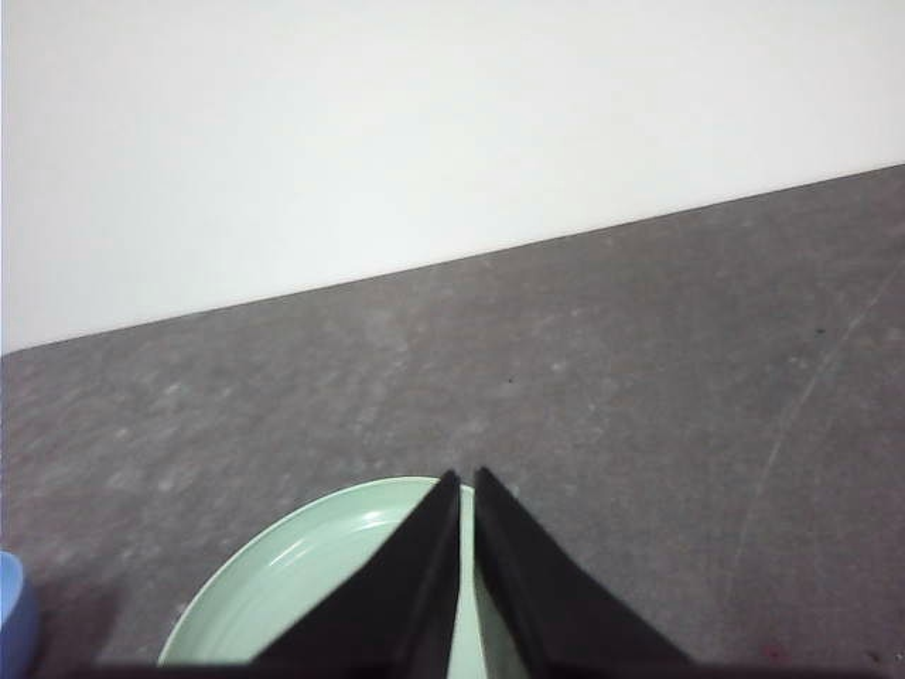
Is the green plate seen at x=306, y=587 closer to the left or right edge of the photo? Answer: left
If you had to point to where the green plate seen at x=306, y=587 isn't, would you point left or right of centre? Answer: right
